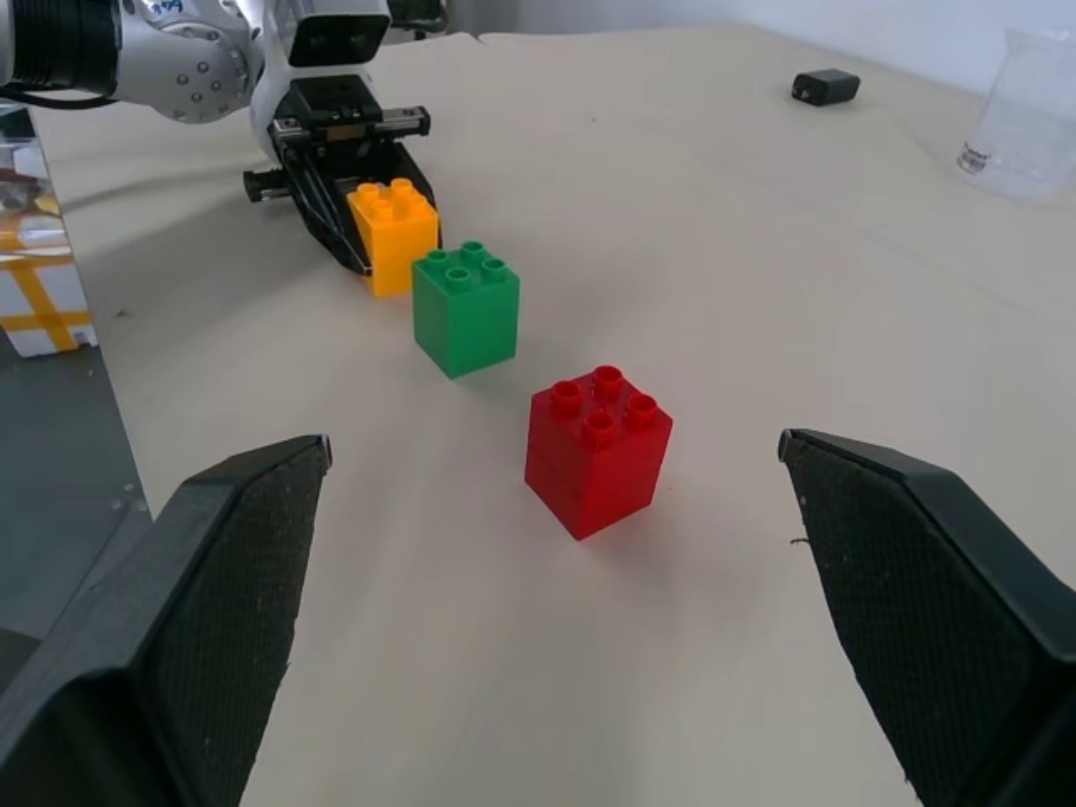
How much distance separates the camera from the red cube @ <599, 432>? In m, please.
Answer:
0.187 meters from the camera.
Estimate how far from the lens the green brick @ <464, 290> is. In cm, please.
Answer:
Roughly 24.9 centimeters.
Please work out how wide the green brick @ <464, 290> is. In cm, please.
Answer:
I'd estimate 4.3 centimeters.
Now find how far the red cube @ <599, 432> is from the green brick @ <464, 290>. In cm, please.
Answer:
Looks like 9.1 centimeters.
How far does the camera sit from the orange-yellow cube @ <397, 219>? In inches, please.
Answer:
The camera is 11.3 inches from the orange-yellow cube @ <397, 219>.
